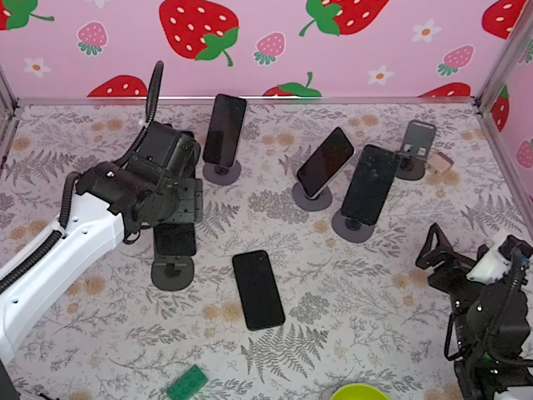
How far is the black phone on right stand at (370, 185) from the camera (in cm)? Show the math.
Actual size ≈ 15.2 cm
Edge pixels: (357, 223), (382, 147)
Size in pixels = √((382 - 357)² + (223 - 147)²) = 80 px
Focal length ≈ 500 px
Distance from the camera = focal length × actual size / size in pixels = 500 × 15.2 / 80 = 95.0 cm
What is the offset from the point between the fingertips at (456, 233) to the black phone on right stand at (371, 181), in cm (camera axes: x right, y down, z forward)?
-11.3, -8.1, 10.0
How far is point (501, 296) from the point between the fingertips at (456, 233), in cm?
19.3
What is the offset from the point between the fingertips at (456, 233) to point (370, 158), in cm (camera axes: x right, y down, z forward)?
-11.5, -12.3, 9.5
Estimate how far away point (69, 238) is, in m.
0.506
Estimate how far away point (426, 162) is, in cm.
108.3
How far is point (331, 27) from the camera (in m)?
1.118
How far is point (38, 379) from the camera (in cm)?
83.1
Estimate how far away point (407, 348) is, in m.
0.860
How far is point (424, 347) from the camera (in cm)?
86.1
